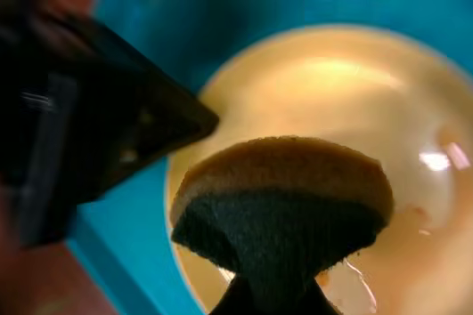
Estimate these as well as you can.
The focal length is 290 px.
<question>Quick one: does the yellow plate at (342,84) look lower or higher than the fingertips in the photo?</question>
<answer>higher</answer>
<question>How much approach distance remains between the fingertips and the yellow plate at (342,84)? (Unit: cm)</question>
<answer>8.8 cm</answer>
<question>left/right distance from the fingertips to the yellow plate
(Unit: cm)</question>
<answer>right 3.7 cm</answer>
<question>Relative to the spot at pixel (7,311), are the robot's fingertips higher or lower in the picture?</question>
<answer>higher</answer>
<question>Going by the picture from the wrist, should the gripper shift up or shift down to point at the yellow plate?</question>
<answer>up</answer>
